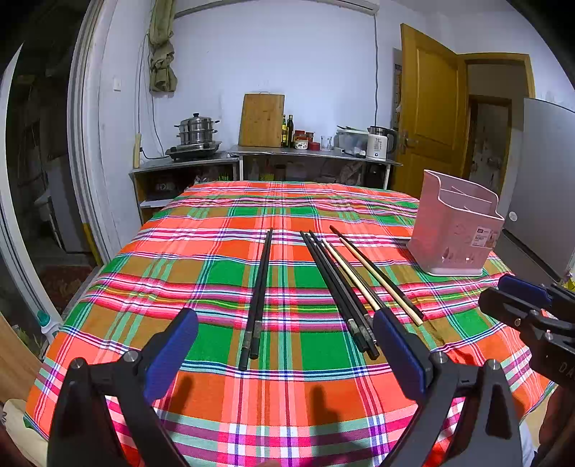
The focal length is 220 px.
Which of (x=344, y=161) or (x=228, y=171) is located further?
(x=344, y=161)

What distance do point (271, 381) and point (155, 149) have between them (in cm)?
177.5

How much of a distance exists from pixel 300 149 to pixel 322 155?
0.266 meters

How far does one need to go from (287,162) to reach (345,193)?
1097 mm

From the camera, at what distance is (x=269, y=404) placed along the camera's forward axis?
0.135 meters

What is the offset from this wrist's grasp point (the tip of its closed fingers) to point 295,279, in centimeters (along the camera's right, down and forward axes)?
(1.5, 0.5, 13.9)

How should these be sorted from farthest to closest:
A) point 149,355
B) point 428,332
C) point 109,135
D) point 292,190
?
1. point 109,135
2. point 292,190
3. point 428,332
4. point 149,355

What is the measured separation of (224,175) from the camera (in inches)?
51.39

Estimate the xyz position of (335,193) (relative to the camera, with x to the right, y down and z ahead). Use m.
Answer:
(0.148, -0.154, 0.606)

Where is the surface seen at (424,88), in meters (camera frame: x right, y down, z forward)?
(1.089, -1.224, 1.109)

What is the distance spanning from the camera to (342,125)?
5.160ft

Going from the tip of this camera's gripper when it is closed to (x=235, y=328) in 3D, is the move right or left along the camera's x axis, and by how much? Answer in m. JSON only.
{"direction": "left", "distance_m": 0.046}

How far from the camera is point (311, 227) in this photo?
1.270ft

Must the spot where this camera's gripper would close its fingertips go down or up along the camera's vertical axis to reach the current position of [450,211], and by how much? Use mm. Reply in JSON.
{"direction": "up", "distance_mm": 82}

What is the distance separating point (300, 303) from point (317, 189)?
0.453 m

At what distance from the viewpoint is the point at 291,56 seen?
1.254 meters

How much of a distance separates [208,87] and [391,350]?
1878 millimetres

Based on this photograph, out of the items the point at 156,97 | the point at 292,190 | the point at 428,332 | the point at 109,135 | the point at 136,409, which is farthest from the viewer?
the point at 156,97

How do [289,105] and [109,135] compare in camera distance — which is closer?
[109,135]

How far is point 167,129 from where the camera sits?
1422 mm

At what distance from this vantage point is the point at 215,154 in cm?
128.6

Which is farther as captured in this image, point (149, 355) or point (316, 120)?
point (316, 120)

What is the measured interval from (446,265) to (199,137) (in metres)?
1.460

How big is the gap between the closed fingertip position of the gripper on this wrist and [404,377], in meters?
0.081

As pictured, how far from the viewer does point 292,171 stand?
163.0 centimetres

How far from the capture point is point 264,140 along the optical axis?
1.527m

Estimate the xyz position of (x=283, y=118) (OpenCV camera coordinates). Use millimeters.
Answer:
(-4, -971, 1465)
